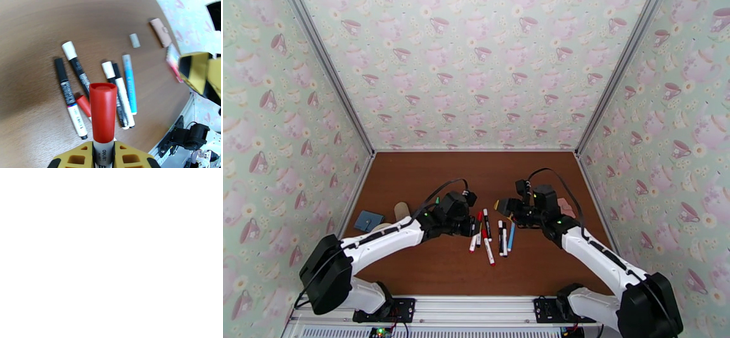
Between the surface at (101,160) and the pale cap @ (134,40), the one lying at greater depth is the pale cap @ (134,40).
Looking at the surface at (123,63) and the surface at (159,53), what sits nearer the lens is the surface at (123,63).
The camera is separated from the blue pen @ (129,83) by 24.8 centimetres.
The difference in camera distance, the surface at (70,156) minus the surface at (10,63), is -7.7 centimetres.
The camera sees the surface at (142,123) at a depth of 27.5 centimetres.
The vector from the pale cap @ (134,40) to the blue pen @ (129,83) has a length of 11.3 centimetres.
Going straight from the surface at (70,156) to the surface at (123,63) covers 22.3 centimetres.
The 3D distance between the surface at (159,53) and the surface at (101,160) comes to 36.0 centimetres.
